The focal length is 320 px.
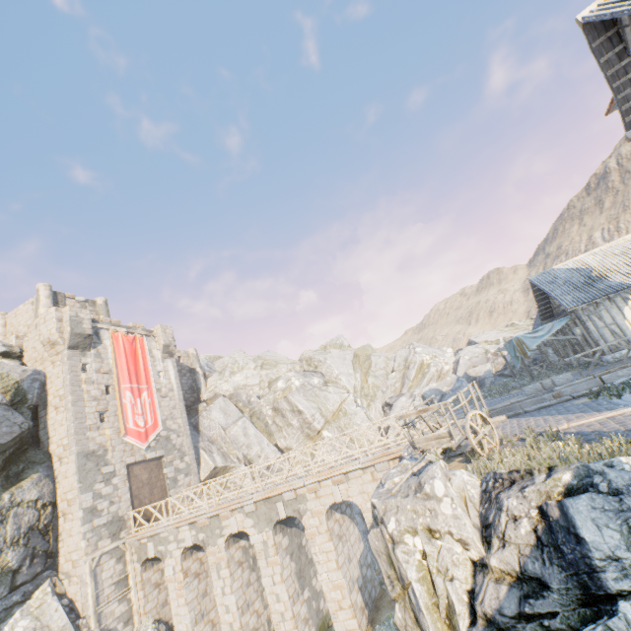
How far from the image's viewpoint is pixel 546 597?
3926mm

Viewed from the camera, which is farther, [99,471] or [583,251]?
[583,251]

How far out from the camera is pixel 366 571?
1642cm

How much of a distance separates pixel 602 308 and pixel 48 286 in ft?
129

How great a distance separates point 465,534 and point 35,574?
70.6 ft

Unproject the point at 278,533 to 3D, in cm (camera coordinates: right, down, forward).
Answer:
(-189, 1118, 1616)

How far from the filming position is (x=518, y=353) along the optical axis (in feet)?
64.3

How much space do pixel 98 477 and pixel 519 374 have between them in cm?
3325

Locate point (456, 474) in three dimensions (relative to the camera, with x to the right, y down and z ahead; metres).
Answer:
(2.79, 3.14, 6.21)

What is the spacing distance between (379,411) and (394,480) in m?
26.7

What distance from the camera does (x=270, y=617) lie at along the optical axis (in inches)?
680

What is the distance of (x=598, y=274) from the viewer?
19078 mm

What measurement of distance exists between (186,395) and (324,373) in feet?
51.2

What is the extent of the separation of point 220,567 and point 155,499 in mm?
7886

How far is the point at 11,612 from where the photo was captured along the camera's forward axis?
47.4 feet

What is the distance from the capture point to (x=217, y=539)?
16.7 metres

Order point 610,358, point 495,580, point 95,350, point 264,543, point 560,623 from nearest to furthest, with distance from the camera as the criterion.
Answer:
point 560,623 < point 495,580 < point 264,543 < point 610,358 < point 95,350

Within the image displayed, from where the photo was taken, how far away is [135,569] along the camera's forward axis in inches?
714

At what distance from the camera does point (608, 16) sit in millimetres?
7887

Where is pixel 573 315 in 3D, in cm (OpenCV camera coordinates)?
(1565, -3, 1916)

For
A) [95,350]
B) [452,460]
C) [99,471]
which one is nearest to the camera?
[452,460]

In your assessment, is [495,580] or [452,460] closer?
[495,580]
